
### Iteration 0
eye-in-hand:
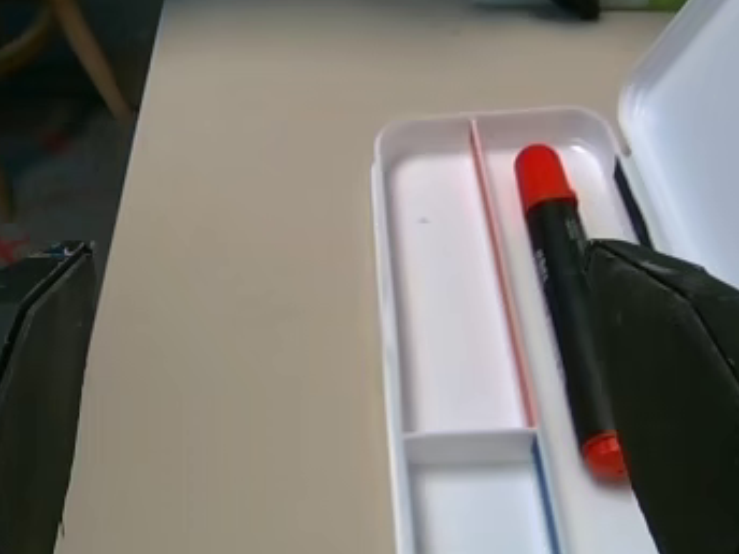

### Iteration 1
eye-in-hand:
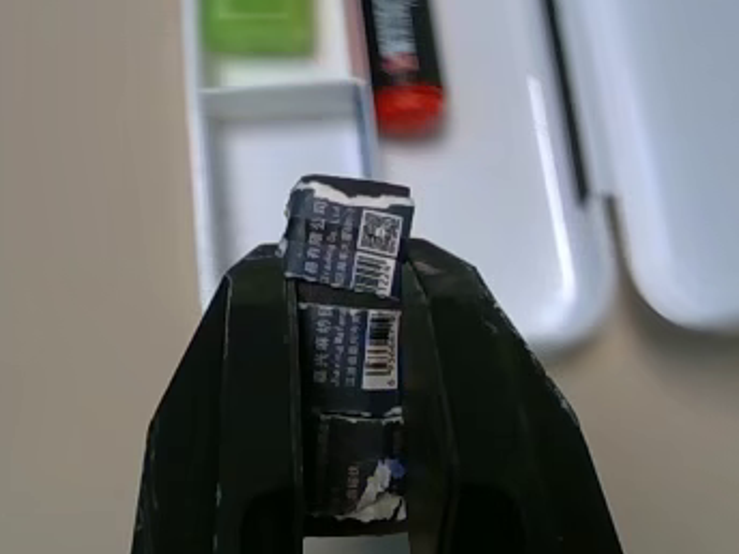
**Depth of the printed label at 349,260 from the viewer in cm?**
Approx. 11.1cm.

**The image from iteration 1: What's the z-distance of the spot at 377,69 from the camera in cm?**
Approx. 18.8cm.

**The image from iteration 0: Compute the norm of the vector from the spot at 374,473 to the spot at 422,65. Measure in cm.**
Approx. 19.3cm.

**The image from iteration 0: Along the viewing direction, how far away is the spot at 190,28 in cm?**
Approx. 39.1cm.

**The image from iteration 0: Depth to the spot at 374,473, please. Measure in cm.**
Approx. 24.1cm.

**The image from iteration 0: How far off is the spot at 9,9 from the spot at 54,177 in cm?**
Approx. 51.6cm.

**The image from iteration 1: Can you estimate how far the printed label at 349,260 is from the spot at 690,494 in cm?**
Approx. 11.6cm.

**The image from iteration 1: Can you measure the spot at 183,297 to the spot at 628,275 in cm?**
Approx. 10.0cm.

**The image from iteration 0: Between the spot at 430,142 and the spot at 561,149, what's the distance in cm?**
Approx. 4.9cm.

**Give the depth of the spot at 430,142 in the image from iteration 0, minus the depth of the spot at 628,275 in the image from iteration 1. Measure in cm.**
13.1cm.

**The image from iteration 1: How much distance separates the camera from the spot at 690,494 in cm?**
Approx. 19.1cm.

